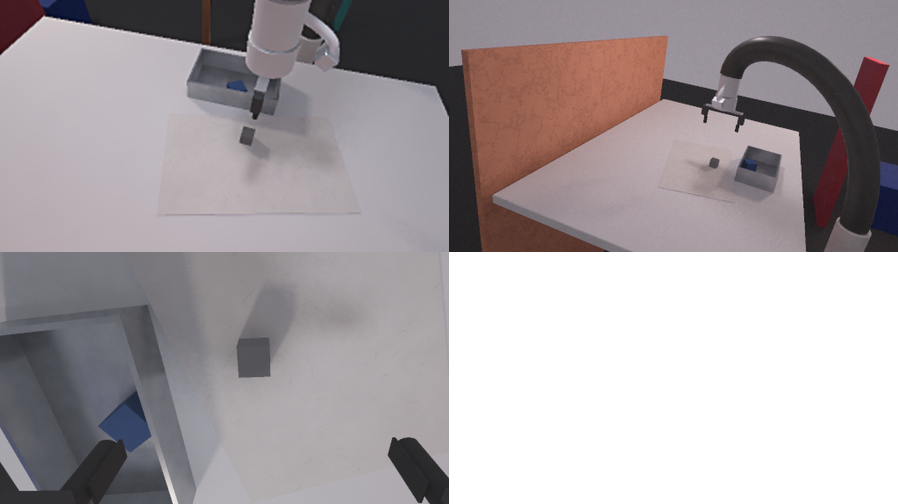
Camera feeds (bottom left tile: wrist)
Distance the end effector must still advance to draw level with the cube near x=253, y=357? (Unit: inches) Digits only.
5.1
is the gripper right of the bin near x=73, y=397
yes
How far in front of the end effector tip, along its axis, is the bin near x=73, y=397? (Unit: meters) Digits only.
0.158
